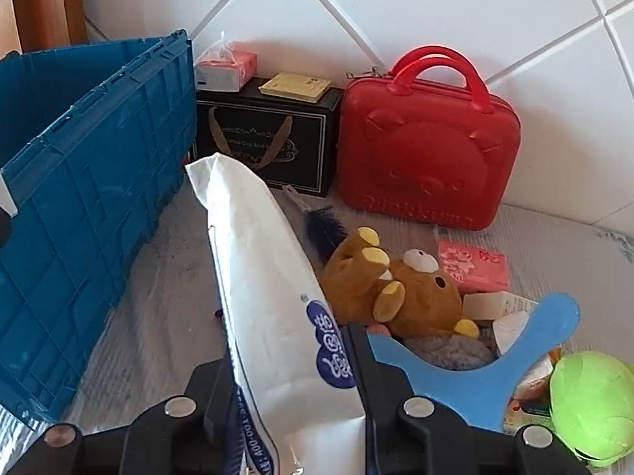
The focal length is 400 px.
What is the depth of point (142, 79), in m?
0.455
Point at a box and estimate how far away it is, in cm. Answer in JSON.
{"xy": [287, 141], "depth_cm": 68.5}
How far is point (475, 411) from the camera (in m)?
0.345
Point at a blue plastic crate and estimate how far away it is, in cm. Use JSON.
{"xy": [92, 173], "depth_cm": 36.7}
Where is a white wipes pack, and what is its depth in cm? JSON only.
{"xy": [301, 410], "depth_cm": 7.9}
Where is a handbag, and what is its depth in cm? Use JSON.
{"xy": [424, 149], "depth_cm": 57.7}
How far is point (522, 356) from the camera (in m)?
0.351
